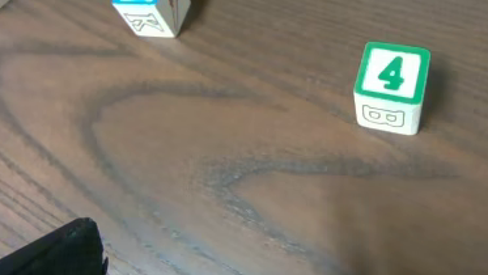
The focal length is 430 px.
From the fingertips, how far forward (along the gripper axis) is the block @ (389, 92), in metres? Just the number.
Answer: 0.096
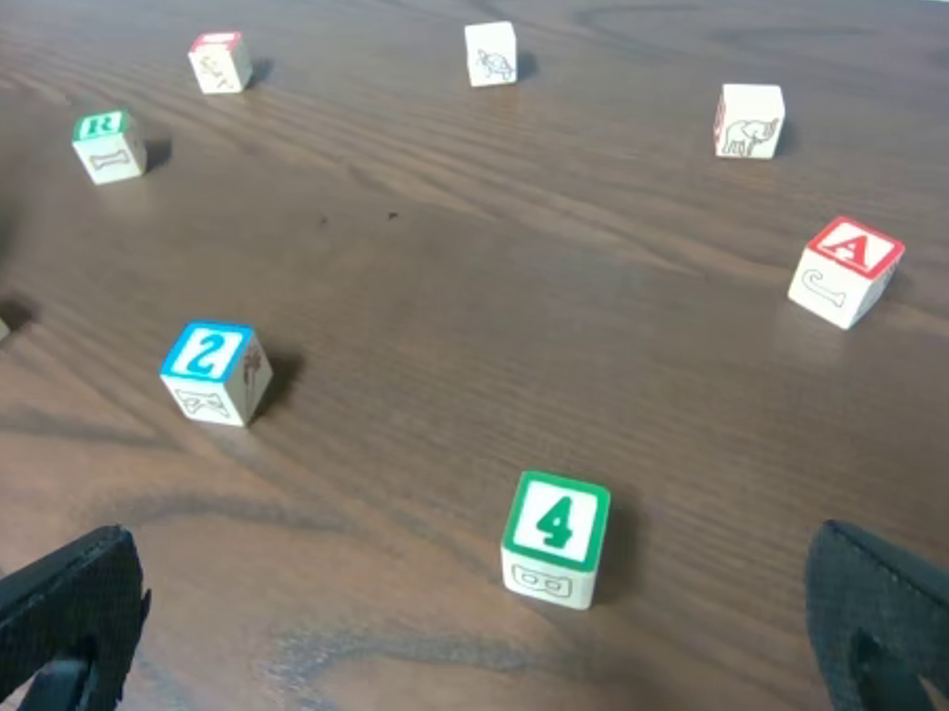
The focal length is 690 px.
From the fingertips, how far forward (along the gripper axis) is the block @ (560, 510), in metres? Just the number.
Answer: 0.102
